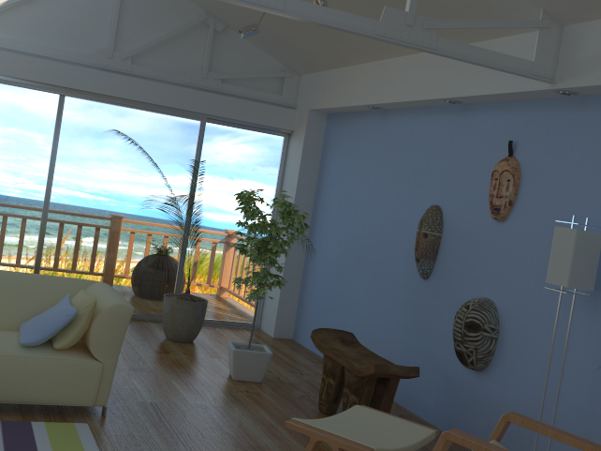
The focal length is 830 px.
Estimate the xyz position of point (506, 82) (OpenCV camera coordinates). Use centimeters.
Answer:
(125, -86, 497)

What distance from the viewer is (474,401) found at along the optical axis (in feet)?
17.0

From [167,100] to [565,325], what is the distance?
4493mm

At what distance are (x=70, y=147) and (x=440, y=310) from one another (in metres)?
3.73

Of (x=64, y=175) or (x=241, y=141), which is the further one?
(x=241, y=141)

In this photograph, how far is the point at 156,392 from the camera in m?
5.39

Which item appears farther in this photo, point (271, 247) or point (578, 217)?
point (271, 247)

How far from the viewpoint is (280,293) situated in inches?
313

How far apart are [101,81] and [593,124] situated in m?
4.55

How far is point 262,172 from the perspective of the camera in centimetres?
822

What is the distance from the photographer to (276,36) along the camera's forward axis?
292 inches

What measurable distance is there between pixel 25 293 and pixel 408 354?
2662mm

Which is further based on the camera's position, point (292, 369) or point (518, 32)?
point (292, 369)

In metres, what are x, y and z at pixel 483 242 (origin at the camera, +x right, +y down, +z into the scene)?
(1.18, 0.11, 5.32)

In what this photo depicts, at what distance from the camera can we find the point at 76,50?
293 inches

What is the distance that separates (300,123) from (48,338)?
405 centimetres

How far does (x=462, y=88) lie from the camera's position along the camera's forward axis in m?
5.42

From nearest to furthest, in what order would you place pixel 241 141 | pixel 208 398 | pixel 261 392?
pixel 208 398 → pixel 261 392 → pixel 241 141

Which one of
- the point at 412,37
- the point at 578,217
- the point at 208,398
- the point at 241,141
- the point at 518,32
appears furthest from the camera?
the point at 241,141

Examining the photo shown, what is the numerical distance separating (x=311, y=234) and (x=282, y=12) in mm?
4165

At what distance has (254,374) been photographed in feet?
19.8

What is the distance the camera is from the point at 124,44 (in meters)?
7.60

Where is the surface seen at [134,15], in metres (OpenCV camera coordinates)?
(-1.51, -1.90, 7.61)
